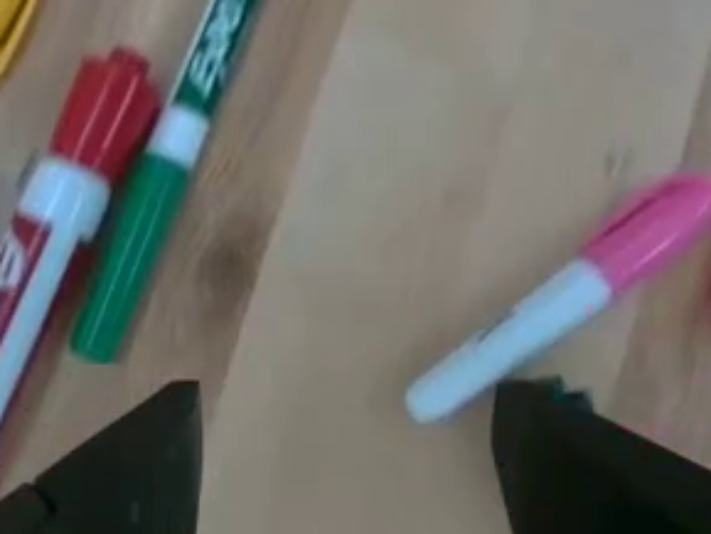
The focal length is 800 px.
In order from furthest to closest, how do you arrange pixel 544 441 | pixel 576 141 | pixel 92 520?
pixel 576 141
pixel 544 441
pixel 92 520

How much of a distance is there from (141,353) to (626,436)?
0.112 m

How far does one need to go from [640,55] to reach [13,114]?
0.147 meters

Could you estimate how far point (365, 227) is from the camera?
0.183m

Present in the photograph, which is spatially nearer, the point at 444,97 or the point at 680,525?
the point at 680,525

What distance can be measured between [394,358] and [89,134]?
3.25 inches

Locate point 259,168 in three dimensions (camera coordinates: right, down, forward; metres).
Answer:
(-0.022, -0.022, 0.180)

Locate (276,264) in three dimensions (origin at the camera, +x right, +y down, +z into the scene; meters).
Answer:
(-0.018, 0.000, 0.179)

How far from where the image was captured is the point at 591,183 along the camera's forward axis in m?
0.193

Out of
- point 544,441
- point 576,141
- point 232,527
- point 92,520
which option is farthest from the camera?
point 576,141

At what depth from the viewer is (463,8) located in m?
0.191

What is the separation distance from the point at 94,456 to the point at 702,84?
0.574 feet

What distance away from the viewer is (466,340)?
0.183m

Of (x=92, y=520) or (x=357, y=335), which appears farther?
(x=357, y=335)

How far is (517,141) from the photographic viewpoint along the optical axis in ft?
0.626

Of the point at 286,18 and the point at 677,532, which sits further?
the point at 286,18

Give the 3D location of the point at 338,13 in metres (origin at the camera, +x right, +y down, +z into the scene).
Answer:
(-0.004, -0.059, 0.186)

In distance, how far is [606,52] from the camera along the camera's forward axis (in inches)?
7.73

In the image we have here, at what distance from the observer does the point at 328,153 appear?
18.3cm

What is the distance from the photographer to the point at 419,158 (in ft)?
0.613

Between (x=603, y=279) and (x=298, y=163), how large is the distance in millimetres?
73

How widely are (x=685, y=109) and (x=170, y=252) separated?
12.7 cm

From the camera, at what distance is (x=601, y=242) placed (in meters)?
0.187
